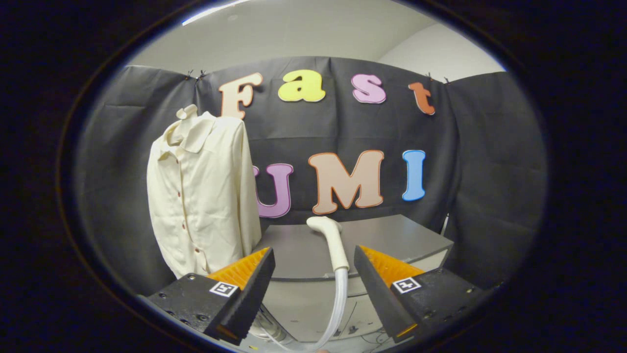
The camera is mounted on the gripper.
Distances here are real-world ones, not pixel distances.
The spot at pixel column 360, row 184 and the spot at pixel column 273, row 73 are 0.814 m apart.
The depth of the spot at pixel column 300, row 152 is 0.702 m.
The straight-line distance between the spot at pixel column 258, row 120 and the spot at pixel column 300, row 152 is 0.271 m.
